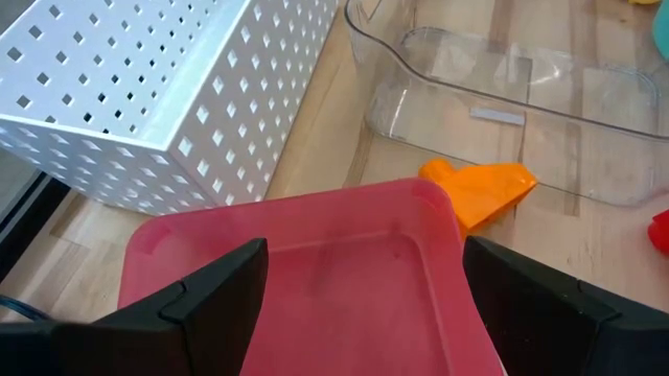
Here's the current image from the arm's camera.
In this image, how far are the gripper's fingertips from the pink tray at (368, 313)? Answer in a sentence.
The separation between the fingertips and the pink tray at (368, 313) measures 13.4 centimeters.

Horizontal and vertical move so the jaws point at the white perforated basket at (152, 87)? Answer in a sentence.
For the TCP to aim directly at the white perforated basket at (152, 87), the required in-plane correction is 18.5 centimeters to the left and 4.0 centimeters up.

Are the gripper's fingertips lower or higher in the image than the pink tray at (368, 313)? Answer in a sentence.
In the image, the gripper's fingertips appear higher than the pink tray at (368, 313).

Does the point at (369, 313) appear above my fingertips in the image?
No.

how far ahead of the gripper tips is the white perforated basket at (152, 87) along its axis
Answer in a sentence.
Only counting the approach direction, the white perforated basket at (152, 87) is forward of the fingertip plane by 23.2 centimeters.

